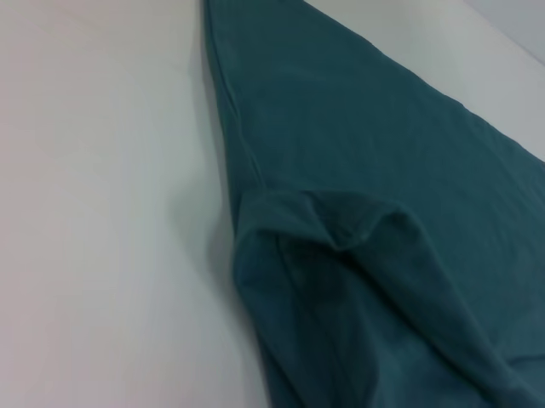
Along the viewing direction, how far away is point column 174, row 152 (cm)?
27.1 cm.
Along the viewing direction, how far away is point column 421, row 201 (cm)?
40.2 cm.
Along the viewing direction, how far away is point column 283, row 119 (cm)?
34.9 cm.
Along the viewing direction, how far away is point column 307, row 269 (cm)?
26.5 cm.
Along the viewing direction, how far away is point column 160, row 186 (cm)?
25.2 cm.
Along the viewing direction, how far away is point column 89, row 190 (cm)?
22.6 cm.
